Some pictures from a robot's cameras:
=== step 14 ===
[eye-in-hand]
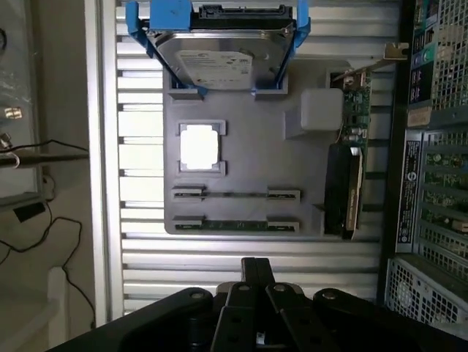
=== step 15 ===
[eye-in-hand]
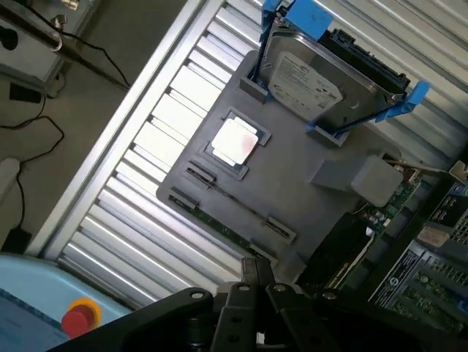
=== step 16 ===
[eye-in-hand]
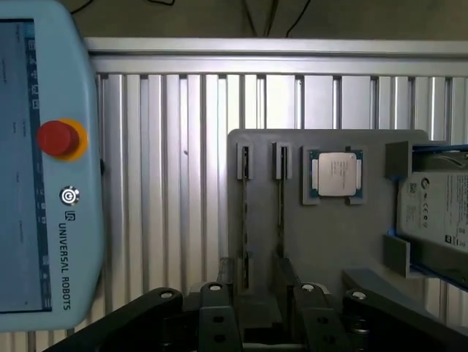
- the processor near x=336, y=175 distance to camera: 27.9 centimetres.
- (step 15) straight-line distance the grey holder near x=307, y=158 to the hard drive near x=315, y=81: 12.2 centimetres.
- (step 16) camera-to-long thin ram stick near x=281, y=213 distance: 28.9 centimetres.
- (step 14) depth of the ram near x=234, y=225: 33.6 centimetres.
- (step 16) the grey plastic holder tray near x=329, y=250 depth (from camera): 29.5 centimetres.
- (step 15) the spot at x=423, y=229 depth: 32.4 centimetres.
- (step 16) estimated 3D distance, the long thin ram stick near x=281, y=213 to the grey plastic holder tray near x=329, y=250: 6.4 centimetres.
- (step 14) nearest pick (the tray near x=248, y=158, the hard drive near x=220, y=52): The hard drive.
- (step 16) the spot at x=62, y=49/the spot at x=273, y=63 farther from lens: The spot at x=273, y=63.
